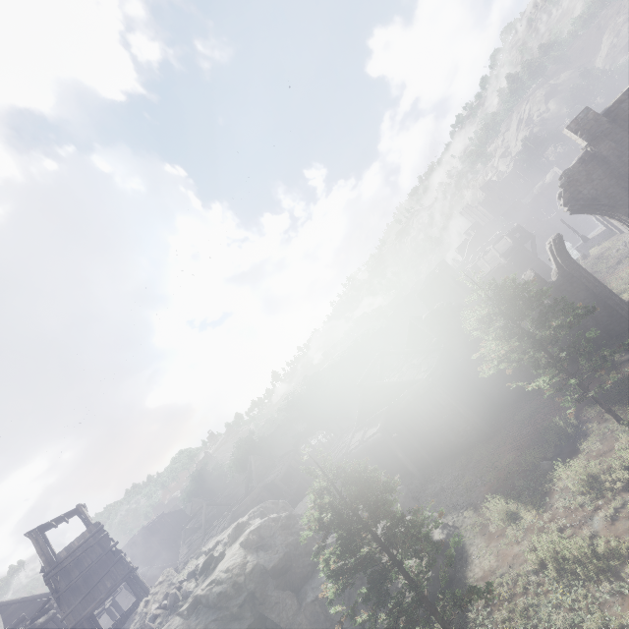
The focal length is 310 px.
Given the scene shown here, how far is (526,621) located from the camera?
983cm

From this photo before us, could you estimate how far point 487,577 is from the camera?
12203 millimetres

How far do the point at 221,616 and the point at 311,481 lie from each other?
36.8 m

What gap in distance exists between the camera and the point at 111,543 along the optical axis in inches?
824

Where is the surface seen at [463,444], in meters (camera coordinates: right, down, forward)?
(10.30, 9.01, 21.75)

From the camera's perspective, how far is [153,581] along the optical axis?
1665 inches

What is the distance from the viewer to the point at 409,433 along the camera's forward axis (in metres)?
23.8

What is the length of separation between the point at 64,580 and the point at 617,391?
32.8m

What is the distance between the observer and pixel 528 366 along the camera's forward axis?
2542 cm

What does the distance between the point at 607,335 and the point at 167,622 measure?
93.5ft

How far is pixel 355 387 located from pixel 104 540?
3331 cm

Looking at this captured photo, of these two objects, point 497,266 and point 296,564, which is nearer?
point 296,564

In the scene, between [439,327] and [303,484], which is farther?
[303,484]

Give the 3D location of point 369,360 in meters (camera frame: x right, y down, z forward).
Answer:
(8.03, 6.73, 46.31)

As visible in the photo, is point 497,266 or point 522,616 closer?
point 522,616

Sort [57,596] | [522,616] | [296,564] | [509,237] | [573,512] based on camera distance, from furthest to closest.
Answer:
[509,237], [57,596], [296,564], [573,512], [522,616]

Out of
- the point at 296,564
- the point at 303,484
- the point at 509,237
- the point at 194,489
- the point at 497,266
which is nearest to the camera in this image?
the point at 296,564

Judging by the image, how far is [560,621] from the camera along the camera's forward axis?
359 inches

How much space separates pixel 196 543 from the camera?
3850cm

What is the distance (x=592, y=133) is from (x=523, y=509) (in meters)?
20.5

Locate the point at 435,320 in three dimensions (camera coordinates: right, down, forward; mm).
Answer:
(9088, 478, 23547)

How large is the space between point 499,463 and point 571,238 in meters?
65.1

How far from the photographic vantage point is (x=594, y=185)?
18.6 m
